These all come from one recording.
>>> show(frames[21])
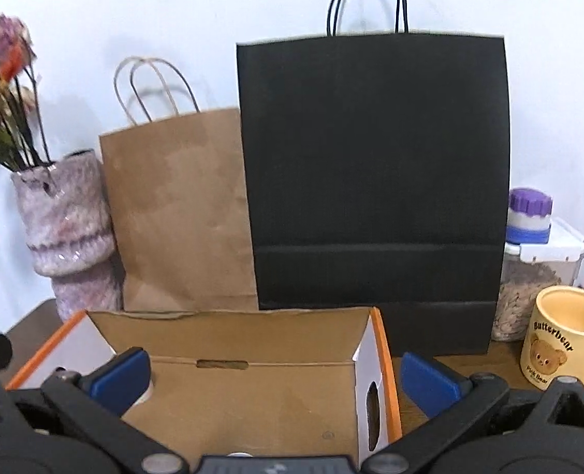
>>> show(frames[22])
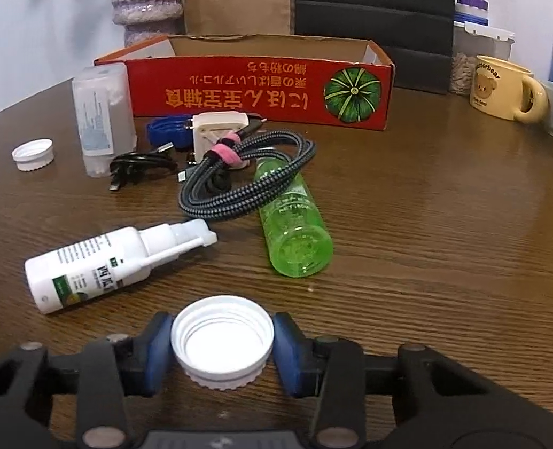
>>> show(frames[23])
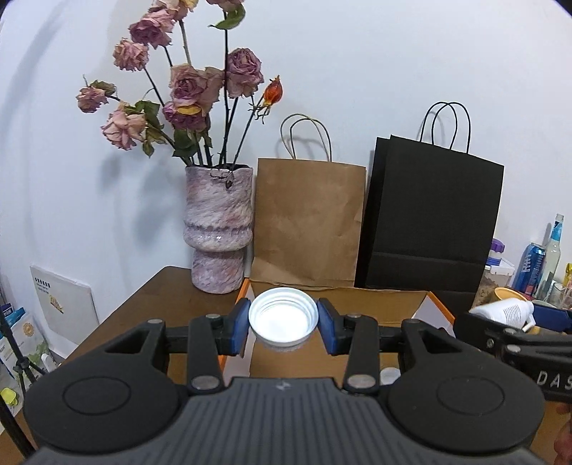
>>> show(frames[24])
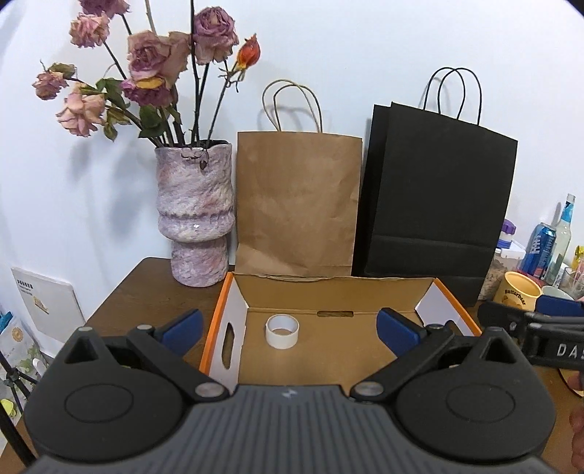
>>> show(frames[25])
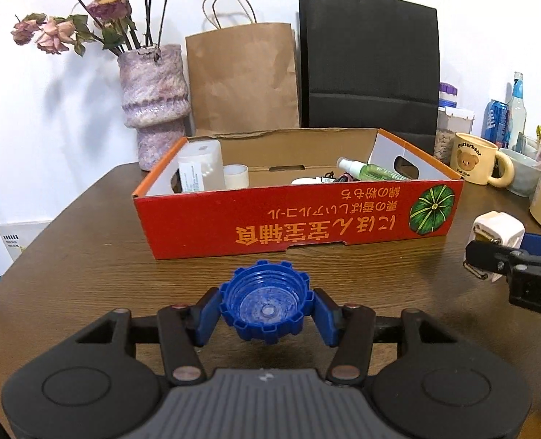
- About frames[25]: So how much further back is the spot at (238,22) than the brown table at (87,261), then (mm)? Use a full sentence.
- The spot at (238,22) sits deeper in the scene than the brown table at (87,261), by 187 millimeters.
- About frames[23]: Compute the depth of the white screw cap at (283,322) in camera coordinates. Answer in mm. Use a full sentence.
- Measured from the camera, the white screw cap at (283,322) is 134 millimeters away.
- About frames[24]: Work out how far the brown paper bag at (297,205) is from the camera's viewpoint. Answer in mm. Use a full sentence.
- Along the camera's viewing axis, the brown paper bag at (297,205) is 433 millimeters out.
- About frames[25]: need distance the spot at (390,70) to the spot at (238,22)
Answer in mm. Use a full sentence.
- The spot at (390,70) and the spot at (238,22) sit about 311 millimeters from each other.
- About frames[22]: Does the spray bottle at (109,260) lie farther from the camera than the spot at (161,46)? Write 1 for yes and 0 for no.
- 0
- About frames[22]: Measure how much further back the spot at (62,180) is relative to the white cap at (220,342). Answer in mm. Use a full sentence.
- The camera's distance to the spot at (62,180) is greater than its distance to the white cap at (220,342) by 157 millimeters.
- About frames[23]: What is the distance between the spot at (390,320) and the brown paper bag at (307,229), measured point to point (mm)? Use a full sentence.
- The brown paper bag at (307,229) lies at a distance from the spot at (390,320) of about 229 millimeters.
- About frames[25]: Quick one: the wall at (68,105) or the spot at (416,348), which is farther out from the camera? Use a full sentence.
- Of the spot at (416,348) and the wall at (68,105), the one farther from the camera is the wall at (68,105).
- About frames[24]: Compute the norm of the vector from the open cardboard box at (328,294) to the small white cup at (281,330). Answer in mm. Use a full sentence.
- The small white cup at (281,330) lies at a distance from the open cardboard box at (328,294) of about 92 millimeters.
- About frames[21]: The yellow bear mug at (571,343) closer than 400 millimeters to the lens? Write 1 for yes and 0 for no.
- 1
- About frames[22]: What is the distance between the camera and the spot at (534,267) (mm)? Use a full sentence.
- The spot at (534,267) sits 219 millimeters from the camera.
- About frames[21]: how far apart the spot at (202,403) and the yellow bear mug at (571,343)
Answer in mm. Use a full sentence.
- The real-world distance between the spot at (202,403) and the yellow bear mug at (571,343) is approximately 358 millimeters.
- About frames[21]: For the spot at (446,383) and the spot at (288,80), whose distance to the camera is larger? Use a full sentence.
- Of the spot at (446,383) and the spot at (288,80), the one sitting further away is the spot at (288,80).
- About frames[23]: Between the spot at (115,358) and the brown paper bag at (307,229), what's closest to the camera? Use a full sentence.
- Between the spot at (115,358) and the brown paper bag at (307,229), the lens is nearest to the spot at (115,358).
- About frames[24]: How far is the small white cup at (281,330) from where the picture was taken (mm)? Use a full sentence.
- The camera is separated from the small white cup at (281,330) by 362 millimeters.
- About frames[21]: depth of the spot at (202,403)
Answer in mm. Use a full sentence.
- The image puts the spot at (202,403) at a depth of 345 millimeters.
